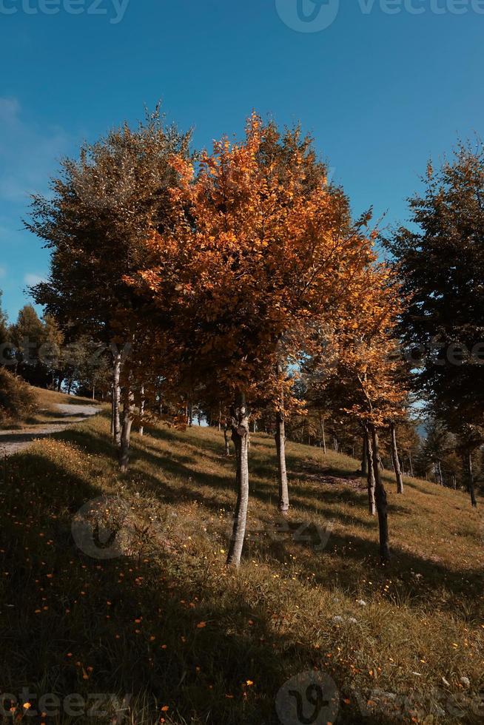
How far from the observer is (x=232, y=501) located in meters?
14.7

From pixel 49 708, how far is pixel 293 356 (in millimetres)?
6358

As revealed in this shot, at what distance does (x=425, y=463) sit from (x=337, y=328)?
177 feet

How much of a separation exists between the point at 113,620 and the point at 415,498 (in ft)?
74.5

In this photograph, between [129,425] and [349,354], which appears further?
[129,425]

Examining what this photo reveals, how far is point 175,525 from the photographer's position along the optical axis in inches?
366

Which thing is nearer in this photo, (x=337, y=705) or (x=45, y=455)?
(x=337, y=705)

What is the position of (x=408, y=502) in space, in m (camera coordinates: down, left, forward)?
(7.95, -9.42, 21.52)

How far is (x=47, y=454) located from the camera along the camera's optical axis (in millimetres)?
10617

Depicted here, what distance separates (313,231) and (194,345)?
10.6 ft

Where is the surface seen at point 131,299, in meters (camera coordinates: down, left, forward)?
(-1.62, 2.83, 9.72)

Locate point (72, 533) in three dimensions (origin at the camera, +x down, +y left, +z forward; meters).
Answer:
(3.14, 3.10, 6.96)

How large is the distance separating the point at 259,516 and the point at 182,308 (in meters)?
9.27

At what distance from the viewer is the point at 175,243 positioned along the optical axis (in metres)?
7.16

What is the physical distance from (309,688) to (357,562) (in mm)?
7209

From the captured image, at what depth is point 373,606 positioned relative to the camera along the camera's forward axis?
701 cm

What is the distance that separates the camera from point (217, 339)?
714 cm

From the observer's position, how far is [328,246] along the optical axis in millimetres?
7359

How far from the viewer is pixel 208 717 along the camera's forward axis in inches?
143

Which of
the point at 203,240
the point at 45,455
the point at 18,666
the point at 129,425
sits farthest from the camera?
the point at 129,425

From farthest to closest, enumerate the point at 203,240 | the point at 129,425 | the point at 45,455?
the point at 129,425 > the point at 45,455 > the point at 203,240

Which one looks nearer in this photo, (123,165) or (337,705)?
(337,705)

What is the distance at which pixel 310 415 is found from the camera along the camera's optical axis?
39.9 m
